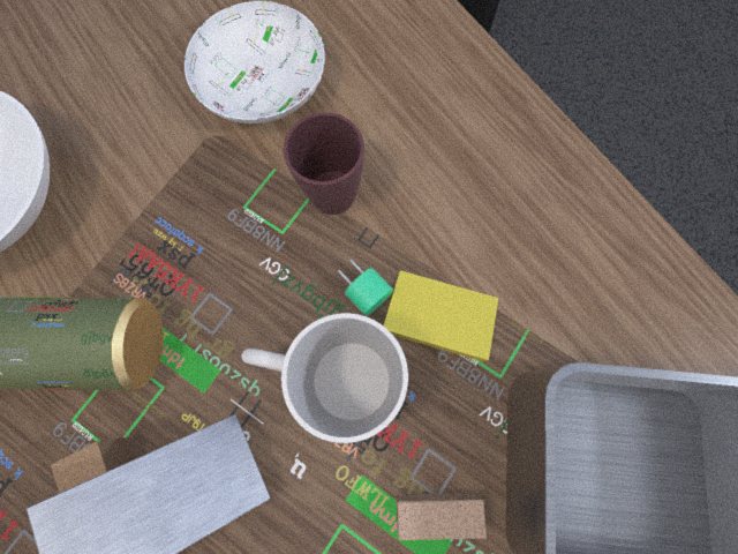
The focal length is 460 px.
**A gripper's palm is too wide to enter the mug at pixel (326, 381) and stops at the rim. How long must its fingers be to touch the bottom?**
about 7.8 centimetres

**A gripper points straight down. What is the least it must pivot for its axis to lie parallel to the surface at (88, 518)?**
about 61 degrees

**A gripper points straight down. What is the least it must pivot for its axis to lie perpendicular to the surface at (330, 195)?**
about 84 degrees

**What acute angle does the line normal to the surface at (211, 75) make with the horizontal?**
about 53 degrees

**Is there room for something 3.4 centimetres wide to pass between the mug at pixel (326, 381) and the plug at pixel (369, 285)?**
no

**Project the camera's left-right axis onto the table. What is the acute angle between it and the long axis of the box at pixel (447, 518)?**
about 2 degrees

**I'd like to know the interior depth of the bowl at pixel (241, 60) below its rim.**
about 3.1 centimetres

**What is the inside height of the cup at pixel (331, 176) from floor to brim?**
about 6.8 centimetres

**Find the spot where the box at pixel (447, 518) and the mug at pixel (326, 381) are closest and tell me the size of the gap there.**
about 5.1 centimetres

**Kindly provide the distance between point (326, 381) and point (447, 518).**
about 12.6 centimetres

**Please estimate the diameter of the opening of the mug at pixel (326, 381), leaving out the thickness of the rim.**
about 7.1 centimetres

